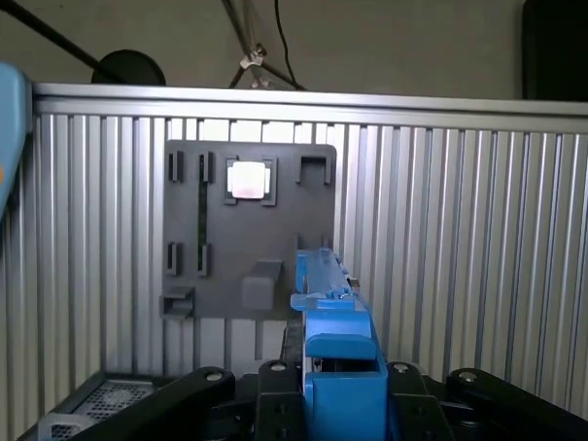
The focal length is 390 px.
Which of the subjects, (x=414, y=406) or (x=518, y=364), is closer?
(x=414, y=406)

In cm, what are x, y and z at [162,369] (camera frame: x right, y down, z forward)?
(-16.5, 18.8, 48.0)

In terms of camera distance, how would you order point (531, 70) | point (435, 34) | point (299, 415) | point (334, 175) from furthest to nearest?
point (435, 34)
point (531, 70)
point (334, 175)
point (299, 415)

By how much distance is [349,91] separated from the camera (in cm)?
128.8

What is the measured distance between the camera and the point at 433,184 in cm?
47.0

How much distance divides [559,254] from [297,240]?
0.33 meters

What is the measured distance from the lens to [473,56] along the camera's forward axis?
128.2 cm

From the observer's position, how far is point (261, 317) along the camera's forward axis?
474 millimetres

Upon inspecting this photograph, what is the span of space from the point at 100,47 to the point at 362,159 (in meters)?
1.21

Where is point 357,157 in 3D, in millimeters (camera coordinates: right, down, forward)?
(77, -76, 470)

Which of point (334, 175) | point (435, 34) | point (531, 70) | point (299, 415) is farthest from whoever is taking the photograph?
point (435, 34)

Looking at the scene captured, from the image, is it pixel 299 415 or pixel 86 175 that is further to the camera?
pixel 86 175

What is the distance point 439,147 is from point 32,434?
0.52 metres

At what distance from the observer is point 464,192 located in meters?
0.47

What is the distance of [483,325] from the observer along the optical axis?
475 mm

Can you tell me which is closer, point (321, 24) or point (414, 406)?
point (414, 406)

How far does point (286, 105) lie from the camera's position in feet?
1.54

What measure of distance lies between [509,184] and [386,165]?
0.512ft

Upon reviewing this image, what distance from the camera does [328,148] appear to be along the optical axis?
46.3 cm

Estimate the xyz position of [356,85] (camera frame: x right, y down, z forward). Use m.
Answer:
(0.207, -0.448, 1.285)

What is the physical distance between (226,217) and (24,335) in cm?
29.8

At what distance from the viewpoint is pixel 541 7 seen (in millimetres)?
1192

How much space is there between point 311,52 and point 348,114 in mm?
920
